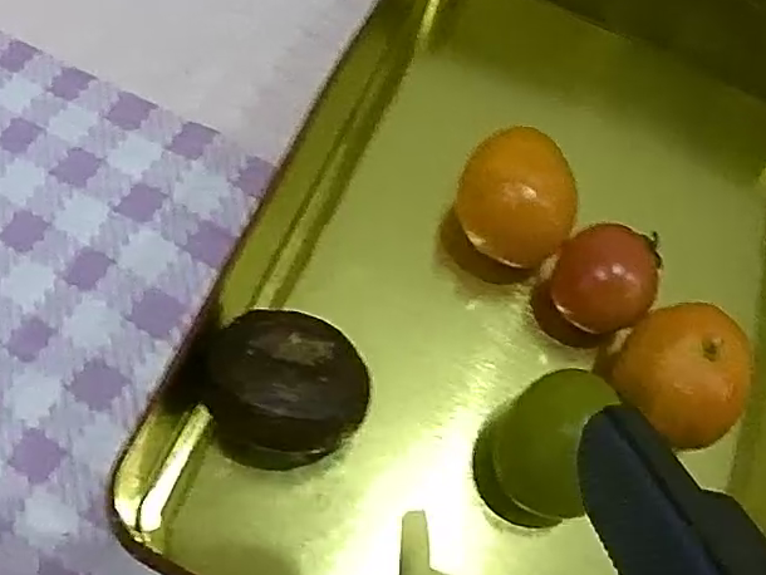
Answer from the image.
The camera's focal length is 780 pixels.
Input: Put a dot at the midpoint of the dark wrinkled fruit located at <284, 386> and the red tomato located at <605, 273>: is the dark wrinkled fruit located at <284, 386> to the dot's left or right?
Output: left
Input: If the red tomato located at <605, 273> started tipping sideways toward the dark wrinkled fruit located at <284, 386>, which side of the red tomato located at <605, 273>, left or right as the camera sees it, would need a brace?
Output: left
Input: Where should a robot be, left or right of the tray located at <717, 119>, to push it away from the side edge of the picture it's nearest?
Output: right
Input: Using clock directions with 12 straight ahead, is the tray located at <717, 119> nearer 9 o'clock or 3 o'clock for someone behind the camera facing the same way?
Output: 3 o'clock
